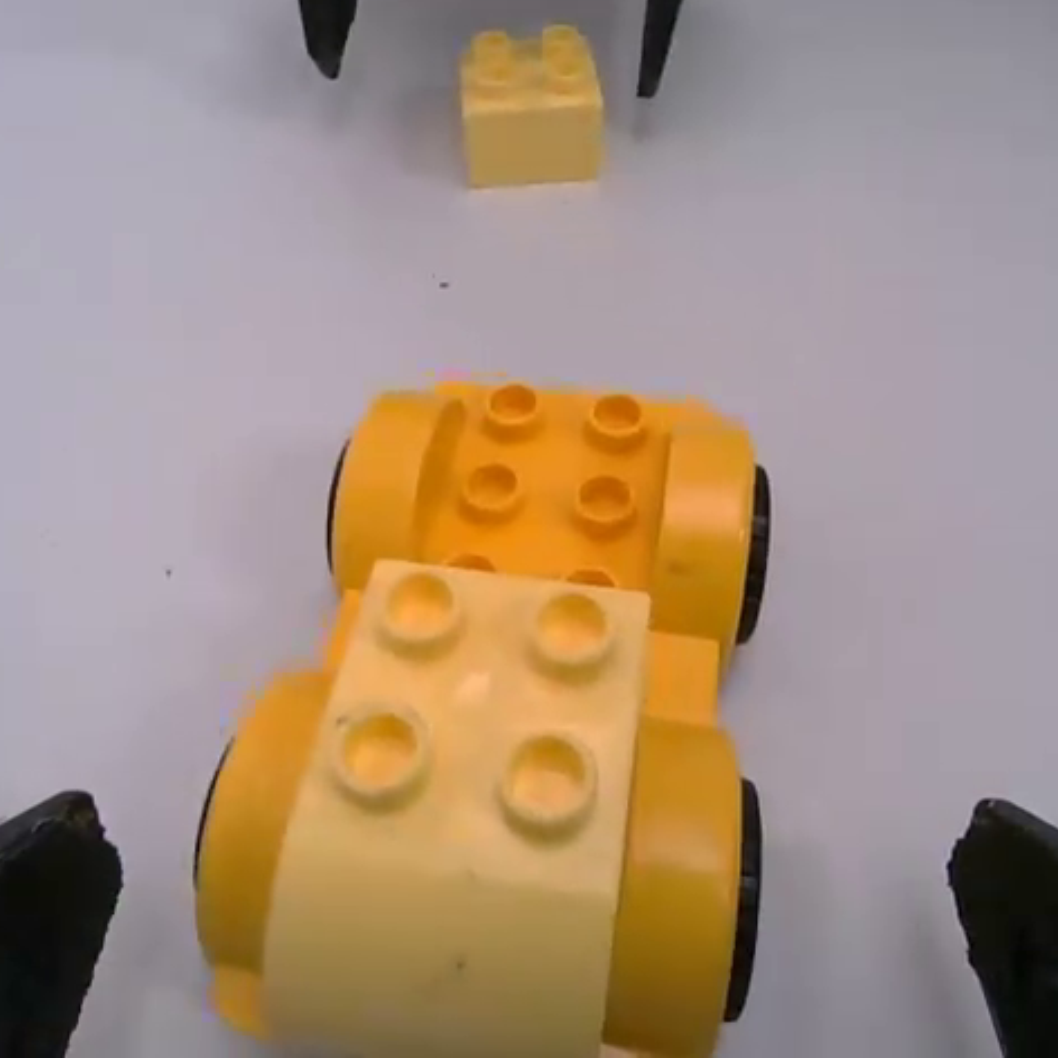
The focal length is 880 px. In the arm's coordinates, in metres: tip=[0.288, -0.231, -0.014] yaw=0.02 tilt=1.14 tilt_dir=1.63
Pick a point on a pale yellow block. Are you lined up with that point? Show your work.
Pale yellow block: at (485, 812)
Going straight down, the gripper lands at: (530, 846)
Offset right in the image ≈ -0.002 m
Offset up in the image ≈ -0.002 m
Image right, in the arm's axes = (cos(yaw), sin(yaw)) = (cos(0.02), sin(0.02)) = (1.000, 0.020)
Image up, in the arm's axes = (-sin(yaw), cos(yaw)) = (-0.020, 1.000)
Move = offset right · image right + offset up · image up = -0.002 · (1.000, 0.020) + (-0.002) · (-0.020, 1.000) = (-0.002, -0.002) m
New position = tip + move = (0.288, -0.231) + (-0.002, -0.002) = (0.286, -0.233) m
Length of the move = √((-0.002)² + (-0.002)²) = 0.003 m
Lined up (within 0.02 m)? 0.003 < 0.02, so yes
